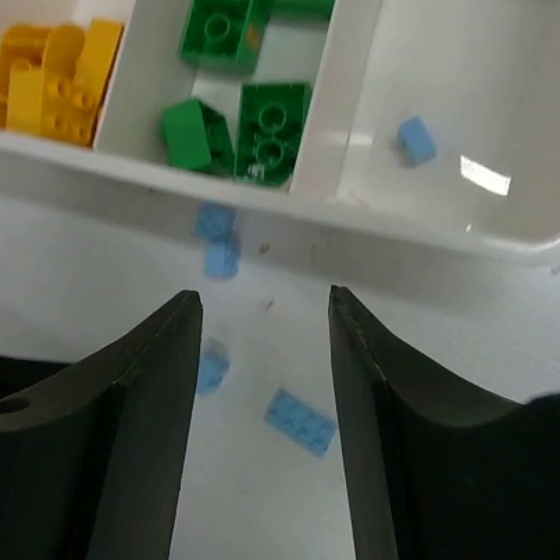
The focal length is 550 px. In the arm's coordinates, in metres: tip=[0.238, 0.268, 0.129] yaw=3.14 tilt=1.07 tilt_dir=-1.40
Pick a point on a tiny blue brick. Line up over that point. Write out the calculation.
Tiny blue brick: at (306, 427)
Where the gripper would land: (344, 311)
Gap right in the image ≈ -0.019 m
Gap up in the image ≈ -0.052 m
Image right, in the arm's axes = (cos(yaw), sin(yaw)) = (cos(3.14), sin(3.14)) = (-1.000, 0.002)
Image up, in the arm's axes = (-sin(yaw), cos(yaw)) = (-0.002, -1.000)
Move = gap right × image right + gap up × image up = -0.019 × (-1.000, 0.002) + (-0.052) × (-0.002, -1.000) = (0.019, 0.052) m
New position = tip + move = (0.238, 0.268) + (0.019, 0.052) = (0.257, 0.320) m
Length of the move = √(0.019² + 0.052²) = 0.055 m
Lined up already (within 0.02 m)? 0.055 ≥ 0.02, so no
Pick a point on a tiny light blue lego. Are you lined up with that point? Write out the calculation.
Tiny light blue lego: at (214, 364)
Where the gripper would land: (344, 311)
Gap right in the image ≈ -0.062 m
Gap up in the image ≈ -0.024 m
Image right, in the arm's axes = (cos(yaw), sin(yaw)) = (cos(3.14), sin(3.14)) = (-1.000, 0.002)
Image up, in the arm's axes = (-sin(yaw), cos(yaw)) = (-0.002, -1.000)
Move = gap right × image right + gap up × image up = -0.062 × (-1.000, 0.002) + (-0.024) × (-0.002, -1.000) = (0.062, 0.024) m
New position = tip + move = (0.238, 0.268) + (0.062, 0.024) = (0.300, 0.292) m
Length of the move = √(0.062² + 0.024²) = 0.066 m
Lined up (within 0.02 m)? 0.066 ≥ 0.02, so no
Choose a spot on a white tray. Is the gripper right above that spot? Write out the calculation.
White tray: at (482, 3)
Where the gripper would land: (344, 311)
Gap right in the image ≈ 0.070 m
Gap up in the image ≈ 0.134 m
Image right, in the arm's axes = (cos(yaw), sin(yaw)) = (cos(3.14), sin(3.14)) = (-1.000, 0.002)
Image up, in the arm's axes = (-sin(yaw), cos(yaw)) = (-0.002, -1.000)
Move = gap right × image right + gap up × image up = 0.070 × (-1.000, 0.002) + 0.134 × (-0.002, -1.000) = (-0.070, -0.134) m
New position = tip + move = (0.238, 0.268) + (-0.070, -0.134) = (0.168, 0.134) m
Length of the move = √((-0.070)² + (-0.134)²) = 0.151 m
Lined up (within 0.02 m)? 0.151 ≥ 0.02, so no
